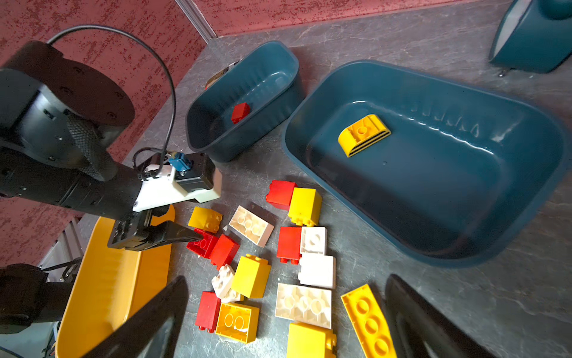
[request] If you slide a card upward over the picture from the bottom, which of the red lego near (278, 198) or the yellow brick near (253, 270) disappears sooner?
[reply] The yellow brick
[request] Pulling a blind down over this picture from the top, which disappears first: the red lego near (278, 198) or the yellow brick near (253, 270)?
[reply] The red lego
